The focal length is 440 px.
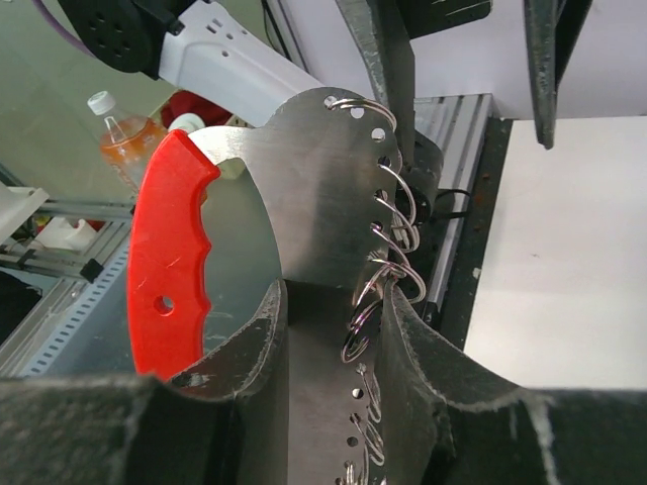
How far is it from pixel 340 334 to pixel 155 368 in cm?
7.0

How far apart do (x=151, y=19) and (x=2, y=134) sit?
5.875ft

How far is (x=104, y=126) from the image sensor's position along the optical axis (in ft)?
1.913

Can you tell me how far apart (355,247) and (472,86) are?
1.954 feet

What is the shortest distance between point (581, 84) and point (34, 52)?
1.504m

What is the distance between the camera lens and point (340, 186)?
0.443 ft

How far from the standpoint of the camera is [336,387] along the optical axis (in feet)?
0.495

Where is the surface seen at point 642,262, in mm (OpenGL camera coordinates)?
(302, -19, -394)

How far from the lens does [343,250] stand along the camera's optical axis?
139 millimetres

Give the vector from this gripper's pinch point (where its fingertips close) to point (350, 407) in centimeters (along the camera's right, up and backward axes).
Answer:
(0.4, -4.1, -0.3)

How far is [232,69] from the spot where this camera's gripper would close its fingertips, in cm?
26.1

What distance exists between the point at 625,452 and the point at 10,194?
1.008m

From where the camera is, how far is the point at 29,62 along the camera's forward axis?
4.568 ft

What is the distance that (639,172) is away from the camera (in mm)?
462

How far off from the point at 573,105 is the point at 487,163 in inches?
6.61

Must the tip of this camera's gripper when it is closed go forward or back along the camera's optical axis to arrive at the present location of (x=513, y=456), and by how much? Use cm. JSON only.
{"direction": "back", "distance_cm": 11.9}

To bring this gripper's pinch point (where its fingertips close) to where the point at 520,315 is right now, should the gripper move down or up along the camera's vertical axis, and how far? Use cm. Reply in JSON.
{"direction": "down", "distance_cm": 5.2}

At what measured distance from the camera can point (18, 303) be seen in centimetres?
70.9

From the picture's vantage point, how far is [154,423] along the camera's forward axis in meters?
0.032

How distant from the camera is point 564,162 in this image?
509 mm

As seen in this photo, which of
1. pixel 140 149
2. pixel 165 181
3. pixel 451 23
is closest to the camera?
pixel 165 181

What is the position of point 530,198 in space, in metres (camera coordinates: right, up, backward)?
(0.239, 0.051, -0.491)

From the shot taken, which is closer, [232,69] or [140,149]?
[232,69]

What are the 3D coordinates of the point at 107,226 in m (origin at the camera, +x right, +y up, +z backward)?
(-0.362, 0.027, -0.749)

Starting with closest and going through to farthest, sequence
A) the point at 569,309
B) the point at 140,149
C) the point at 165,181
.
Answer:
the point at 165,181, the point at 569,309, the point at 140,149

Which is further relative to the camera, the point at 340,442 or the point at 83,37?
the point at 83,37
